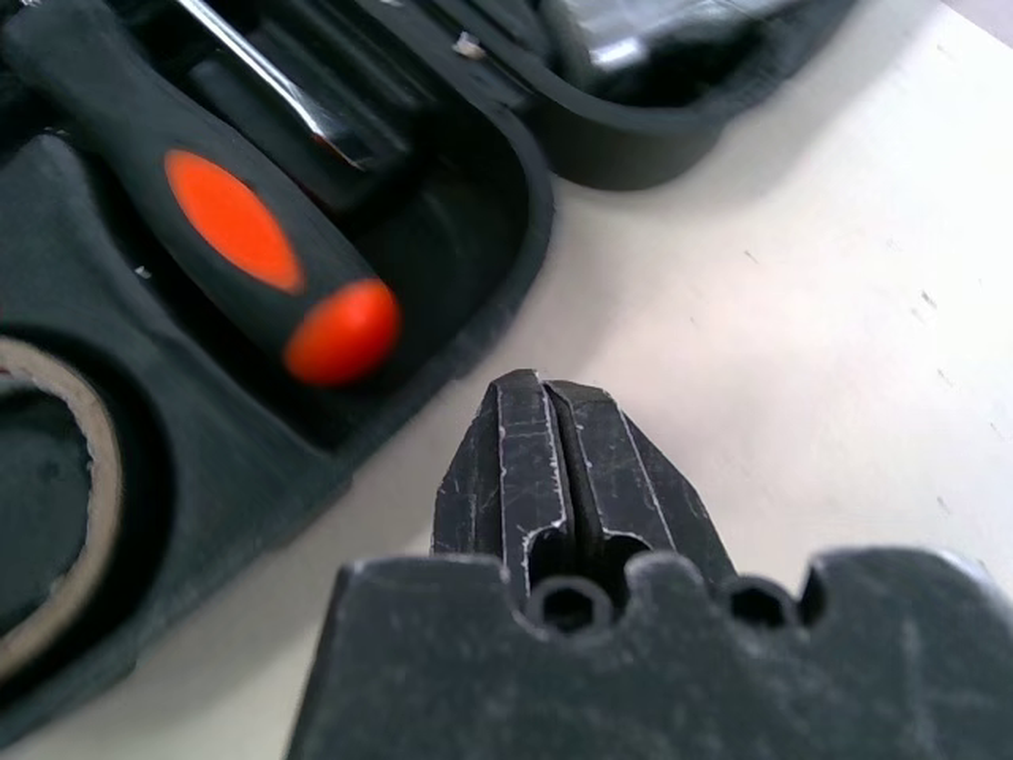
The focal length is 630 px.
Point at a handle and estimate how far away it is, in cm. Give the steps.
Pixel: (279, 269)
Opposite edges: (154, 230), (247, 141)
Apparent span = √((247 - 154)² + (230 - 141)²) = 129 px
Physical span ≈ 2.3 cm
Distance = focal length · physical span / apparent span = 630 · 2.3 / 129 = 11.2 cm
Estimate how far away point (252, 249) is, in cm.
10.6
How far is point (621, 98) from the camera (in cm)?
12.8
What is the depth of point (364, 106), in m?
0.12
